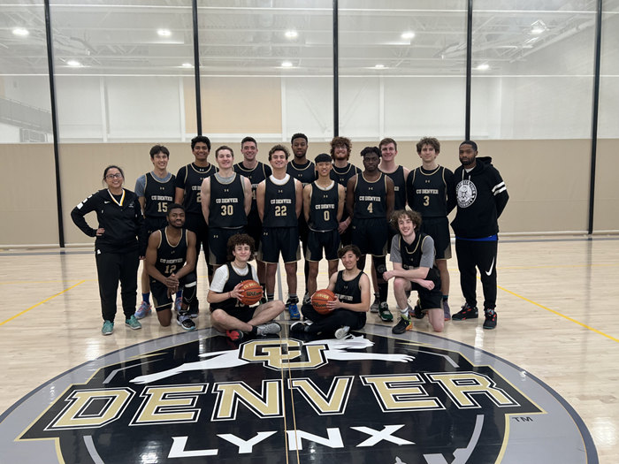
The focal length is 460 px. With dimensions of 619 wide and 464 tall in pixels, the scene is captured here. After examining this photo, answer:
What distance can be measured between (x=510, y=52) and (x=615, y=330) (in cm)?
786

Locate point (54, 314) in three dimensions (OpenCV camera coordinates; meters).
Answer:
(-2.75, 0.89, 4.95)

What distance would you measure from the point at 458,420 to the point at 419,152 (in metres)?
2.67

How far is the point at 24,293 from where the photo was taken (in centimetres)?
588

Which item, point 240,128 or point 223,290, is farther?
point 240,128

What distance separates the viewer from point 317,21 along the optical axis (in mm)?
9766

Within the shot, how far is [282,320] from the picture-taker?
14.9 ft

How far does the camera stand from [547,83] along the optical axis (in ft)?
33.5

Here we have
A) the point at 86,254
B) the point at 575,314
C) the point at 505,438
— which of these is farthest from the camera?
the point at 86,254

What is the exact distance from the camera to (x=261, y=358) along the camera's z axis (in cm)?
353

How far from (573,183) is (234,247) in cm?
935

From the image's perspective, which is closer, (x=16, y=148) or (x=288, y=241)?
(x=288, y=241)

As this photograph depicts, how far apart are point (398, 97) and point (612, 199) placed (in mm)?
5483

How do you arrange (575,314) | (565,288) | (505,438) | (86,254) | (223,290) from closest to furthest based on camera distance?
(505,438) < (223,290) < (575,314) < (565,288) < (86,254)

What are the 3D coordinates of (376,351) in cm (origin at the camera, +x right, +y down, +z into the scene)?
(54, 96, 369)

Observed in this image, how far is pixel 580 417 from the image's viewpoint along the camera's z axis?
264 centimetres

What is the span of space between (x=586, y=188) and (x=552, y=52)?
3162mm

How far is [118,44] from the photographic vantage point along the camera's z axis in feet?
31.0

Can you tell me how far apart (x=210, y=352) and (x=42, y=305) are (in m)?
2.83

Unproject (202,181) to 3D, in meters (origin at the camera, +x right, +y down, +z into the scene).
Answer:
(-1.11, -0.52, 4.75)

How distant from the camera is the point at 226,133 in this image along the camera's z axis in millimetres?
9711

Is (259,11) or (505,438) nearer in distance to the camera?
(505,438)

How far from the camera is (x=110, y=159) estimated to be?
9594 mm
